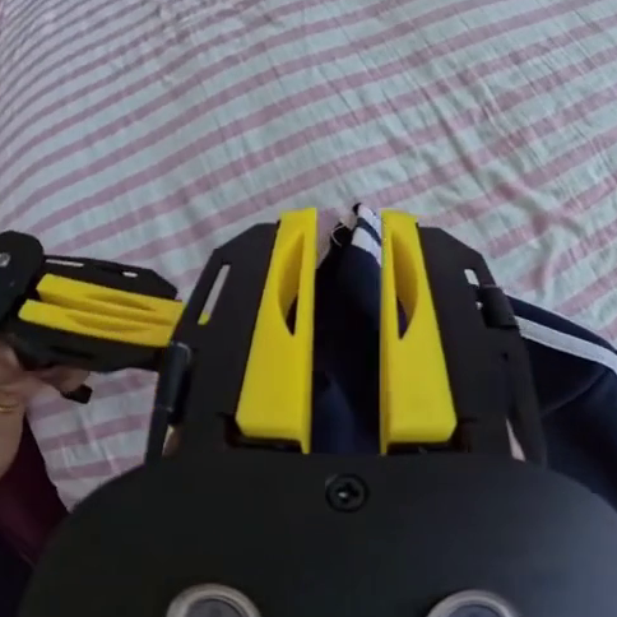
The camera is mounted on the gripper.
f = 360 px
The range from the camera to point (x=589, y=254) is 21.3 centimeters.
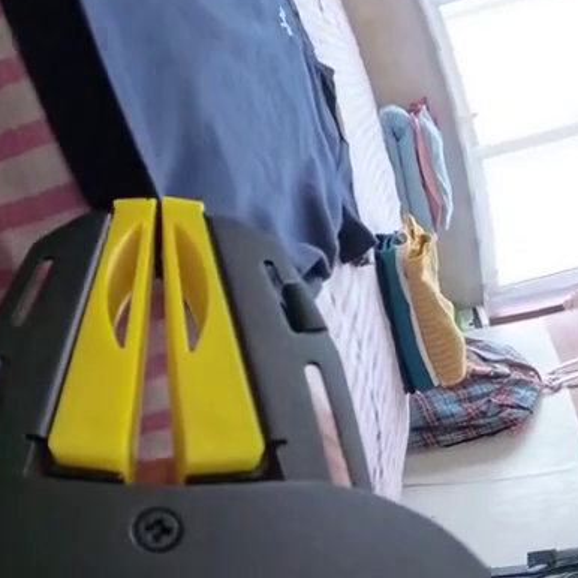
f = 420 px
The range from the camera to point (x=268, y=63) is 38.3 centimeters.
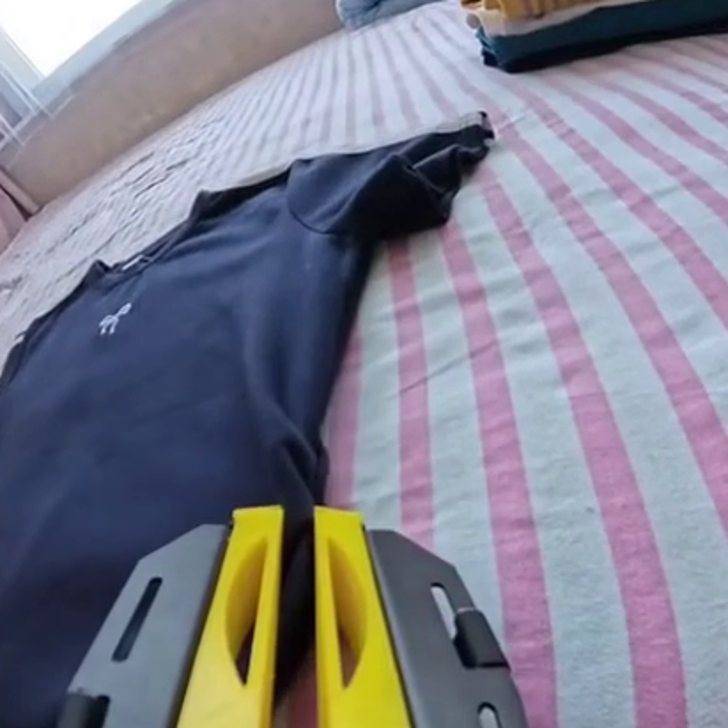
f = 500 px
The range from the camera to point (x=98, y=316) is 47.6 centimeters.
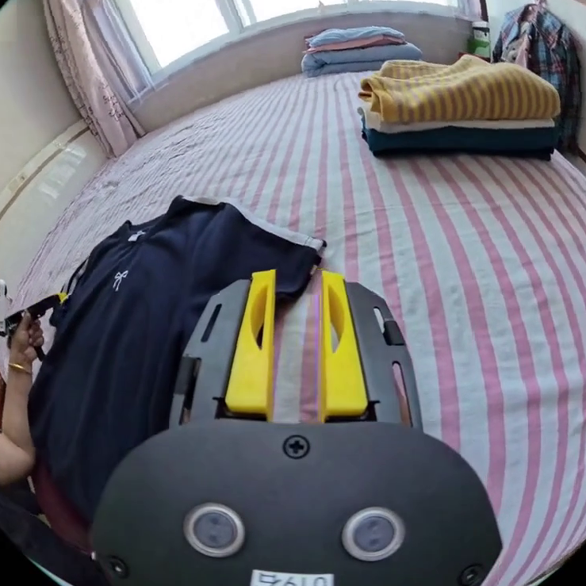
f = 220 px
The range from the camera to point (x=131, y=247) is 35.9 centimeters.
